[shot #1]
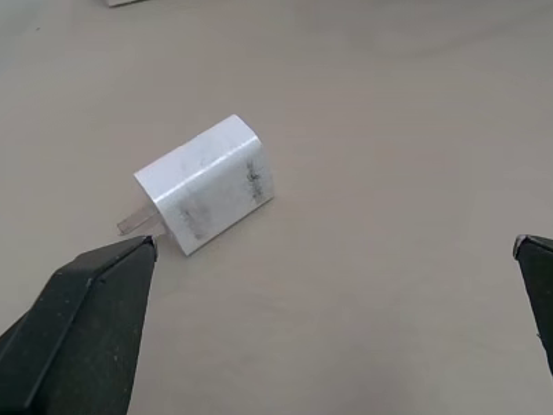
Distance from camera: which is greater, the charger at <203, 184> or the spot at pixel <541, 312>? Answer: the charger at <203, 184>
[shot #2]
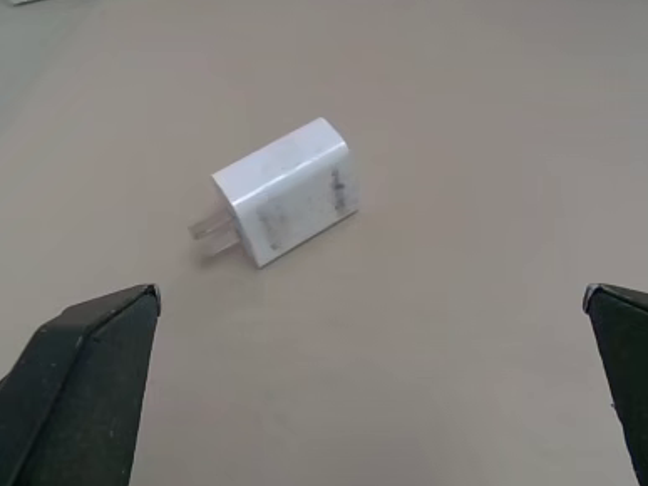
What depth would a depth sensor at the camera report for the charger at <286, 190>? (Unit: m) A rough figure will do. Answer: around 0.22m
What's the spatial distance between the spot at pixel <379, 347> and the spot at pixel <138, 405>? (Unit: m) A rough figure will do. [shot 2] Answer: around 0.12m
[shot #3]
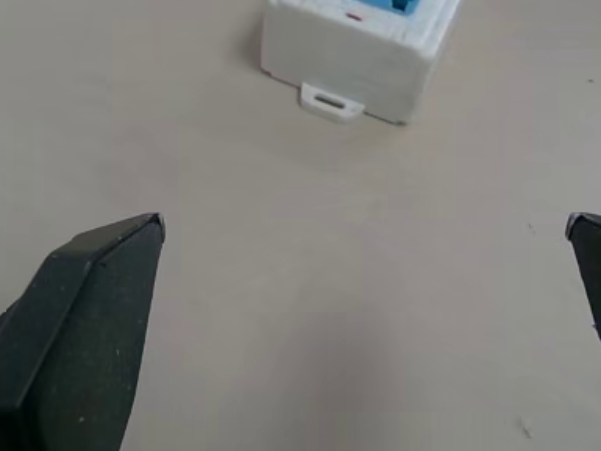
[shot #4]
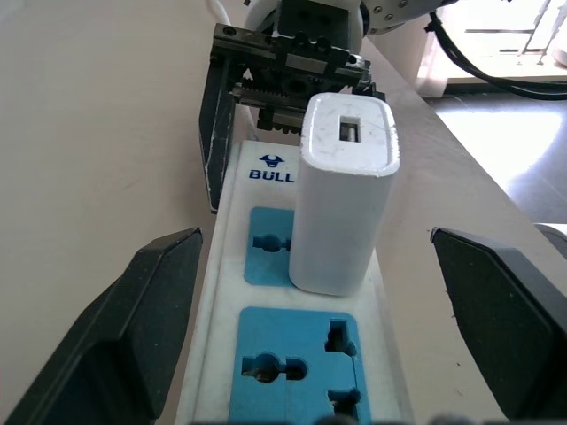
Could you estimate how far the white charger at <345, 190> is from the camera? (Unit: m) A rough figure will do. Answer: around 0.08m
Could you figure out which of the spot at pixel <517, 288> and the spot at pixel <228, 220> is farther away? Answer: the spot at pixel <228, 220>
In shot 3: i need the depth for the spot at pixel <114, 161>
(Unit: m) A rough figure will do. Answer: around 0.18m
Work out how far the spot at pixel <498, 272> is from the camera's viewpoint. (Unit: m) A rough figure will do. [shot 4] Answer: around 0.07m
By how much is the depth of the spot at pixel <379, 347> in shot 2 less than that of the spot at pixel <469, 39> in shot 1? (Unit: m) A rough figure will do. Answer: 0.06m
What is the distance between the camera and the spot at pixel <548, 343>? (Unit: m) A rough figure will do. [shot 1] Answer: around 0.09m
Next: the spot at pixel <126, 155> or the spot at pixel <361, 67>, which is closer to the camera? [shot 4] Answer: the spot at pixel <361, 67>
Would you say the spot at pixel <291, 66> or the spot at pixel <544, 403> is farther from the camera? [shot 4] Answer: the spot at pixel <291, 66>
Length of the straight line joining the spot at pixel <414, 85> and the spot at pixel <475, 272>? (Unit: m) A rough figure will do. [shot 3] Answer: around 0.06m
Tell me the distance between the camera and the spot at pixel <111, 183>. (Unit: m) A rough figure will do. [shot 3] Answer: around 0.18m
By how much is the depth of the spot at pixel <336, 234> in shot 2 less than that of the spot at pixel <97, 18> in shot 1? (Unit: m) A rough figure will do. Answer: 0.11m
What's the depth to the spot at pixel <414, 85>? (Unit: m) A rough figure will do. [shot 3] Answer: around 0.19m
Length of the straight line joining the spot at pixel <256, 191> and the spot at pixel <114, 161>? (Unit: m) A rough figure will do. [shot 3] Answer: around 0.04m
